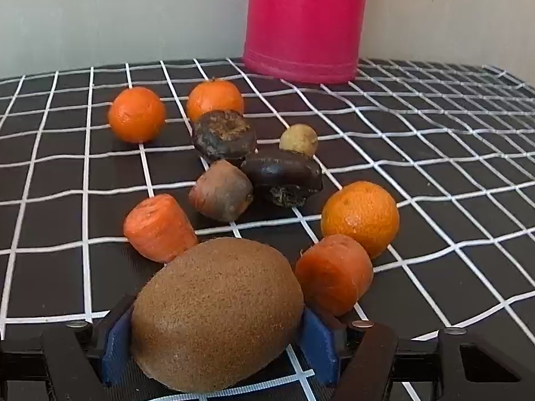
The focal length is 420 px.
Operator: Which way does the kiwi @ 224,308 have to go in the picture to reach the small orange @ 136,115? Up or down?
Robot: Up
Operator: If the small orange @ 136,115 stays put, does the orange fruit @ 361,212 need a nudge closer to the camera or farther from the camera to meet it?
Robot: Farther
Operator: Hey, can you tell me whether the kiwi is closer to the camera or farther from it than the small orange @ 136,115?
Robot: Closer
Operator: Getting the kiwi to the orange fruit @ 361,212 means moving it which way on screen, right or left?
Robot: Right
Operator: Relative to the small orange @ 136,115, which way is the kiwi in the photo: right or left?
Robot: Right
Operator: Does the kiwi measure more than 4 in in width?
Robot: No
